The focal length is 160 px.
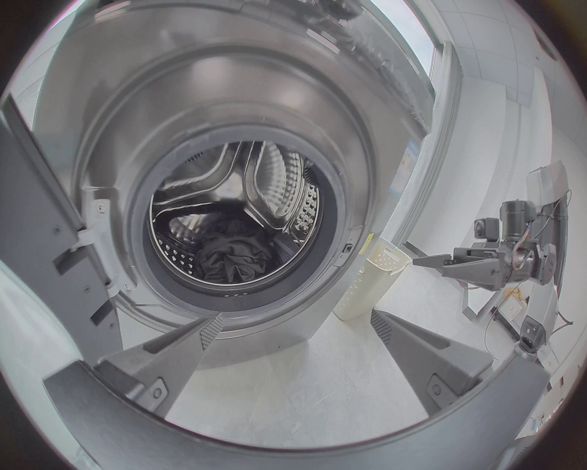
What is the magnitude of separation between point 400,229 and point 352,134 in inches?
71.82

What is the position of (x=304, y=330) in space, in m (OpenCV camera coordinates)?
(0.036, 0.304, 0.459)

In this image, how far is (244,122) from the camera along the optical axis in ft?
0.40

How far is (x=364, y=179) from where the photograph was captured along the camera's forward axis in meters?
0.23

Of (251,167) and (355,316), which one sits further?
(355,316)

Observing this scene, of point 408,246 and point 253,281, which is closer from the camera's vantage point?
point 253,281

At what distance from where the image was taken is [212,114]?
0.11 meters

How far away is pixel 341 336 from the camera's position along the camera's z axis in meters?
0.61

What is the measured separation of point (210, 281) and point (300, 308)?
21.4cm

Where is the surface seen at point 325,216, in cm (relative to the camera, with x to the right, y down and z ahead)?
(5.7, -3.2, 27.8)

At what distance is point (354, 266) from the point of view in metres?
0.36

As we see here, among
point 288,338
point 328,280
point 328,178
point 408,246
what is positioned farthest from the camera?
point 408,246

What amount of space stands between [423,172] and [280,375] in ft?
6.49

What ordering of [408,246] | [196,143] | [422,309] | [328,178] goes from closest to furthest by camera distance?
1. [196,143]
2. [328,178]
3. [422,309]
4. [408,246]

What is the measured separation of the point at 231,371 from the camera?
38.6 centimetres

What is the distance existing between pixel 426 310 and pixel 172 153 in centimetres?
150.5

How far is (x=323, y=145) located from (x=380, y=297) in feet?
2.88

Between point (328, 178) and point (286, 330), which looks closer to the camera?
point (328, 178)

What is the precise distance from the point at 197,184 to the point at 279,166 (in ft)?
0.81

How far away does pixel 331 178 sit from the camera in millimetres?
197

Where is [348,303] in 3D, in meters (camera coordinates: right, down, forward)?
(0.247, 0.305, 0.645)

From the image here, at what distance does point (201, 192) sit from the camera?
380mm

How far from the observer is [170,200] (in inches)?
14.13
